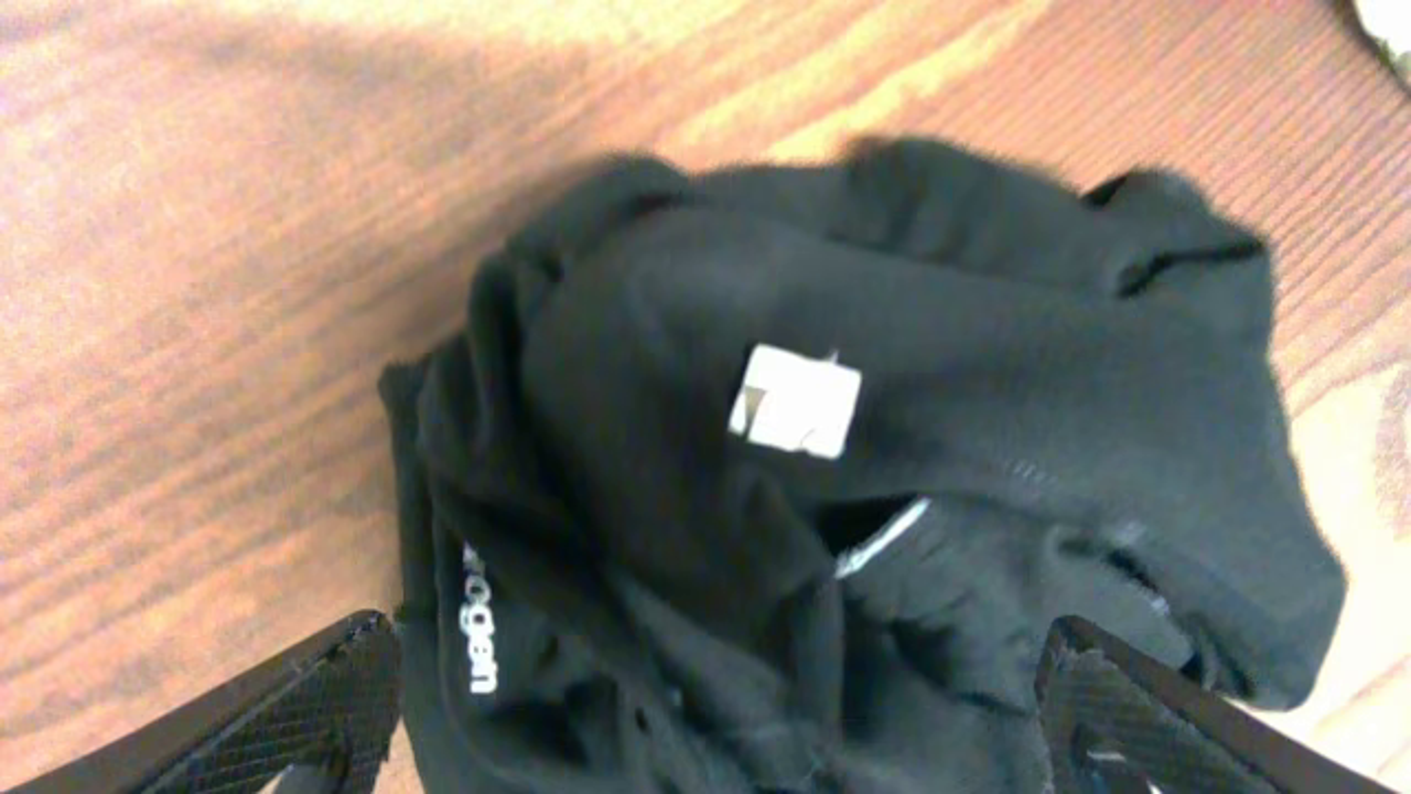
(1) Check whether the width of the small white tag seen at (796, 400) is under 3 in.
Options: No | Yes
Solution: Yes
(2) Please report the distance between the lens and the small white tag seen at (796, 400).
Options: 7 in | 4 in
Solution: 7 in
